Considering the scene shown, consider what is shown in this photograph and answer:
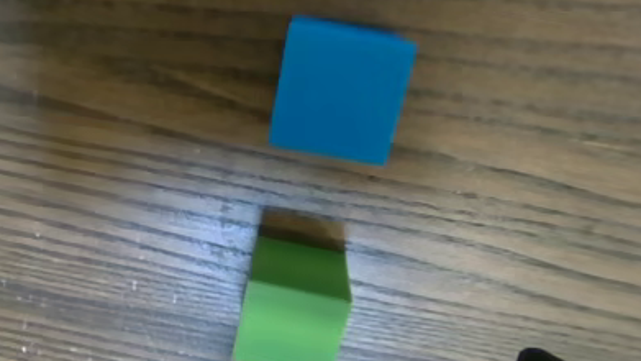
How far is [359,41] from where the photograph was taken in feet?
0.364

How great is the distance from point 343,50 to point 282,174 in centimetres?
4.6

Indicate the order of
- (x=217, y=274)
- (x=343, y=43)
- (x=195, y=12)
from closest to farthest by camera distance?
(x=343, y=43), (x=195, y=12), (x=217, y=274)

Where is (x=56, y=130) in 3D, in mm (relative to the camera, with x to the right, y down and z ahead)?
(-73, -14, 140)

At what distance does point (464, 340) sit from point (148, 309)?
97 mm

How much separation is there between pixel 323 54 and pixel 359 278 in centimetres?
7.2

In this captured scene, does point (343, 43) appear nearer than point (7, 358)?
Yes

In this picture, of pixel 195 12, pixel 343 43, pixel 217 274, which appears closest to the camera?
pixel 343 43

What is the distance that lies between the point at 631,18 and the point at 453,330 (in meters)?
0.093

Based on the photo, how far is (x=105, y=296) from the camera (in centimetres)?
15.7

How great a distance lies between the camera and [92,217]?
149 mm

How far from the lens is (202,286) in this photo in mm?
157

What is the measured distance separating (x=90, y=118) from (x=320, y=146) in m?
0.067

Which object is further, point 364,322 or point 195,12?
point 364,322

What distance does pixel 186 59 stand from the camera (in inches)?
5.37

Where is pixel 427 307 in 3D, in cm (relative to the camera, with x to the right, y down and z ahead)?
(3.1, 3.8, 16.1)

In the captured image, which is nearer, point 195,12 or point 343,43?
point 343,43

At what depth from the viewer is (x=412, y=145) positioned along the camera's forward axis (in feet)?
0.475

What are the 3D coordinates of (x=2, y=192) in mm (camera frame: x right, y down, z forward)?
(-93, 3, 145)

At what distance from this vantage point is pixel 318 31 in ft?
0.360

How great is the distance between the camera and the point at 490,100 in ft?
0.466

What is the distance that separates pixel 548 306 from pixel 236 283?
91mm

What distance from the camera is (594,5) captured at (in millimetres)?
136
